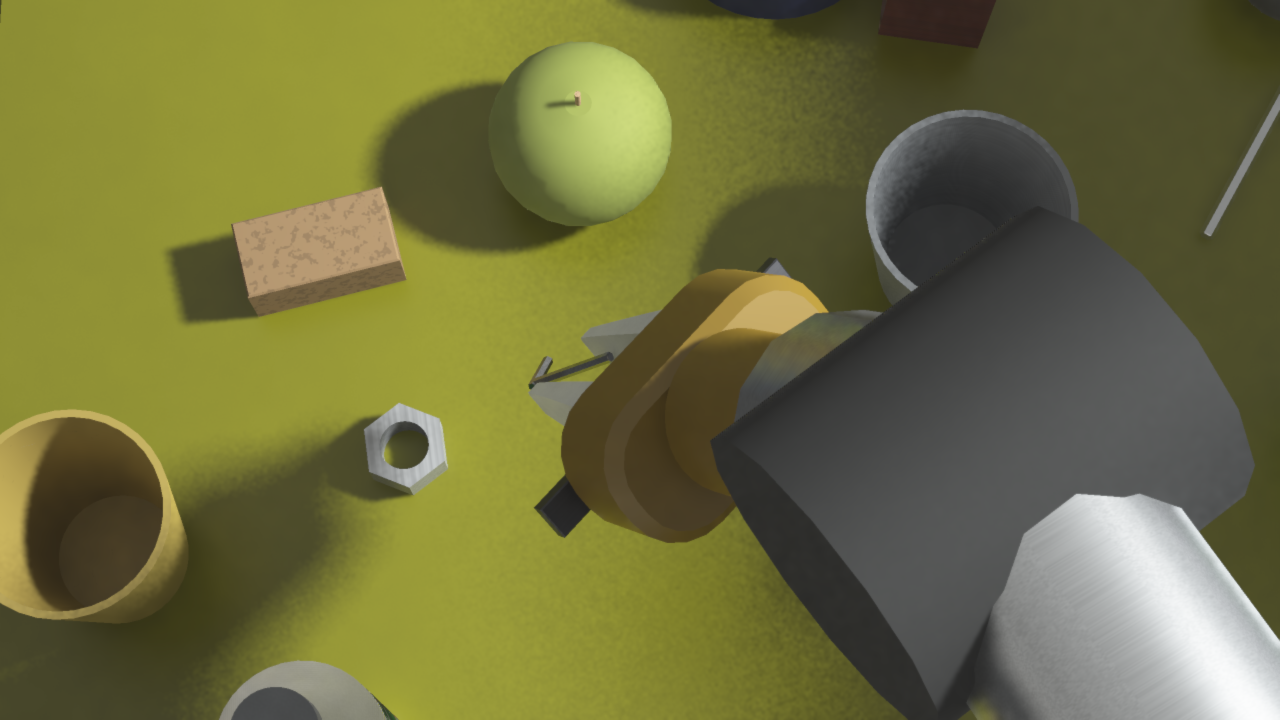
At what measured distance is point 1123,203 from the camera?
978 millimetres

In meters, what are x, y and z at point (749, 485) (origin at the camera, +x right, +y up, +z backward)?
(0.030, -0.035, -0.611)

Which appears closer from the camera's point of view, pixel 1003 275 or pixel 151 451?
pixel 1003 275

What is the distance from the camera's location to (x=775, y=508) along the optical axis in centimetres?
59.8

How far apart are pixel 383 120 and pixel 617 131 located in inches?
5.10

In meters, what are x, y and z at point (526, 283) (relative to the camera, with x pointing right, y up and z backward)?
(-0.050, 0.034, -0.968)

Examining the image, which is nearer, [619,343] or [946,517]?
[946,517]

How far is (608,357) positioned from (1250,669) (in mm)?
332

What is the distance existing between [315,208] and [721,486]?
1.004 ft

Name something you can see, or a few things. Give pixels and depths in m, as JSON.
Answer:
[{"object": "cup", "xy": [86, 521], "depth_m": 0.936}, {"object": "box", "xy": [318, 252], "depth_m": 0.940}]

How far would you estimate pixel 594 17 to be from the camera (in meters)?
1.00

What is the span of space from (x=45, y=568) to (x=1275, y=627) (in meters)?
0.52

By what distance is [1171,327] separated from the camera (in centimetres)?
57.8

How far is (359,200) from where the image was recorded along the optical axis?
0.95 m

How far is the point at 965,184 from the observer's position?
95.6cm

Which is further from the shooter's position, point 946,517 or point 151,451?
point 151,451

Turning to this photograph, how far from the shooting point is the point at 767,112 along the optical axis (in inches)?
38.93

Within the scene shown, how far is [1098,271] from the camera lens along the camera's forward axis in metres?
0.58
